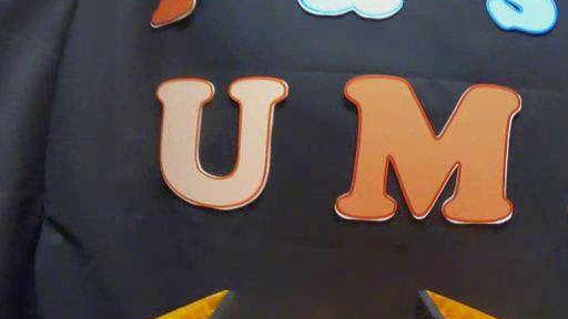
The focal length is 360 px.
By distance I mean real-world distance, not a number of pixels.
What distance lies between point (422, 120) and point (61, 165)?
841 millimetres

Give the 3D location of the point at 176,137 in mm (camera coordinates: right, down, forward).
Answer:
(-226, -49, 722)

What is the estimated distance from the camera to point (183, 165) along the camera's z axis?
28.38 inches

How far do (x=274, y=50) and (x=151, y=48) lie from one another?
292 mm

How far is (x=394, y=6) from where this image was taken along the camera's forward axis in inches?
25.40

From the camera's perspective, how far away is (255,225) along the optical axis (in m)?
0.705

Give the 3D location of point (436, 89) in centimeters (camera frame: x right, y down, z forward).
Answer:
(28.9, -15.2, 61.9)

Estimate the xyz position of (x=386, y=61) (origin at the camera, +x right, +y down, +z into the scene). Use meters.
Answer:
(0.198, -0.218, 0.648)

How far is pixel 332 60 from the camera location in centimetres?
67.0

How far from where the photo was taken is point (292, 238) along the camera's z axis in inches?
27.46

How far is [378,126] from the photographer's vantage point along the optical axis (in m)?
0.635

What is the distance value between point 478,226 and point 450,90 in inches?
12.58

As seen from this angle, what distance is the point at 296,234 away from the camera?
2.283ft

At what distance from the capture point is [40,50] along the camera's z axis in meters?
0.701

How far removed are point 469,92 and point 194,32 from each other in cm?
59.2

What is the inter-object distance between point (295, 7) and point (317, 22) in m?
0.065

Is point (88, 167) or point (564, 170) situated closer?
point (564, 170)

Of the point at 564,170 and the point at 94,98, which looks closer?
the point at 564,170

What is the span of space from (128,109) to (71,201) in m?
0.302

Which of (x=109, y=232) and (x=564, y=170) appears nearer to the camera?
(x=564, y=170)

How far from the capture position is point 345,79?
2.181 ft
